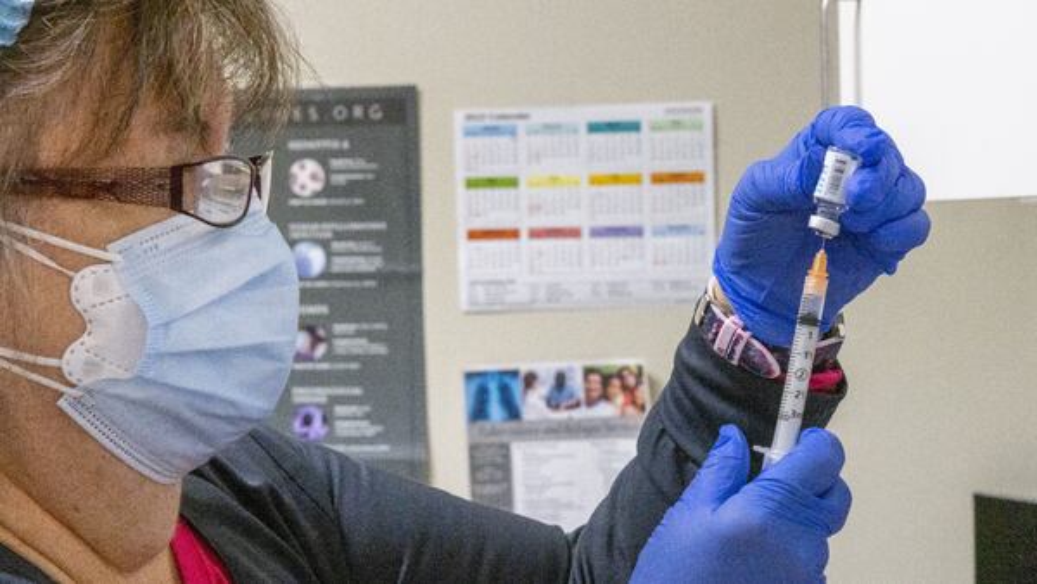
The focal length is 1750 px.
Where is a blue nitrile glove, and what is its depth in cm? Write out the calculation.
Pixel: (788, 241)
Endpoints: (733, 306), (896, 146)
Size in pixels = sqrt((896 - 733)**2 + (306 - 146)**2) = 228 px
Actual size ~ 12.2 cm
Depth = focal length * actual size / size in pixels = 1750 * 12.2 / 228 = 93.6 cm
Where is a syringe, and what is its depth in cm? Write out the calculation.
Pixel: (801, 361)
Endpoints: (778, 460), (823, 247)
Size in pixels = sqrt((823 - 778)**2 + (460 - 247)**2) = 218 px
Actual size ~ 11.4 cm
Depth = focal length * actual size / size in pixels = 1750 * 11.4 / 218 = 91.5 cm
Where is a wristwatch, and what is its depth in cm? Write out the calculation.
Pixel: (750, 346)
Endpoints: (693, 318), (837, 365)
Size in pixels = sqrt((837 - 693)**2 + (365 - 318)**2) = 151 px
Actual size ~ 8.2 cm
Depth = focal length * actual size / size in pixels = 1750 * 8.2 / 151 = 95.0 cm
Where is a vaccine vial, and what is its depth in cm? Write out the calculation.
Pixel: (832, 190)
Endpoints: (821, 235), (842, 151)
Size in pixels = sqrt((842 - 821)**2 + (235 - 151)**2) = 87 px
Actual size ~ 4.4 cm
Depth = focal length * actual size / size in pixels = 1750 * 4.4 / 87 = 88.5 cm
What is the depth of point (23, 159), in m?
0.83
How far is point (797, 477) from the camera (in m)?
0.90
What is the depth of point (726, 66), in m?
1.44
